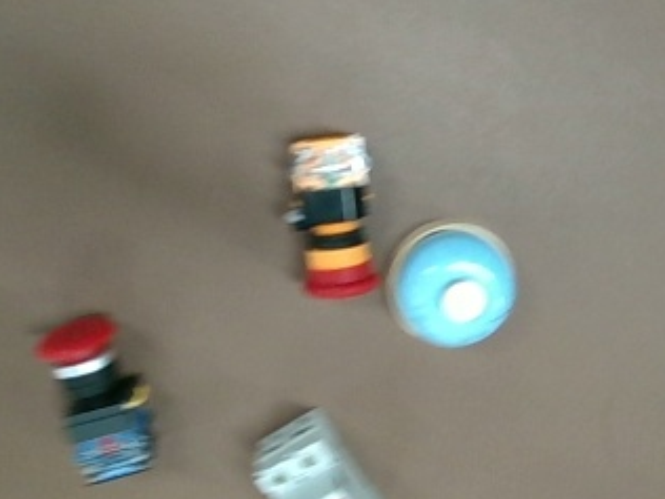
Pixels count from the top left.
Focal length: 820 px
**Question:** Work out how far point column 558, row 192 is from the red push button at pixel column 95, row 401.
[A] 13.1 cm
[B] 25.5 cm
**Answer:** [B] 25.5 cm

**Question:** Find the depth of the red push button at pixel column 95, row 401.
[A] 17.2 cm
[B] 40.5 cm
[C] 26.3 cm
[D] 62.2 cm
**Answer:** [B] 40.5 cm

**Question:** From the camera, how far is the loose bell at pixel column 451, row 287?
[A] 38.6 cm
[B] 20.4 cm
**Answer:** [A] 38.6 cm

